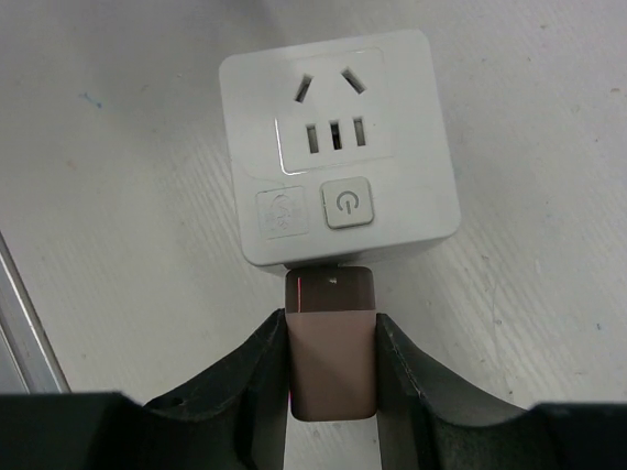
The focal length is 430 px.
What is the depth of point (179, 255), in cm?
22.3
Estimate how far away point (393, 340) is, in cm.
11.3
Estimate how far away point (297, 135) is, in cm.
11.5
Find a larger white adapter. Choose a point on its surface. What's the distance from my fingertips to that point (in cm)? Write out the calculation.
Where the fingertips would meet: at (332, 323), depth ~ 14.9 cm
Larger white adapter: at (343, 175), depth ~ 11.5 cm
Forward = object depth - fingertip depth = 11.5 - 14.9 = -3.4 cm
Right of the fingertips ~ 0.3 cm
Down from the fingertips ~ -4.3 cm
Straight-line distance = sqrt(forward**2 + right**2 + down**2) = sqrt((-3.4)**2 + 0.3**2 + (-4.3)**2) = 5.5 cm
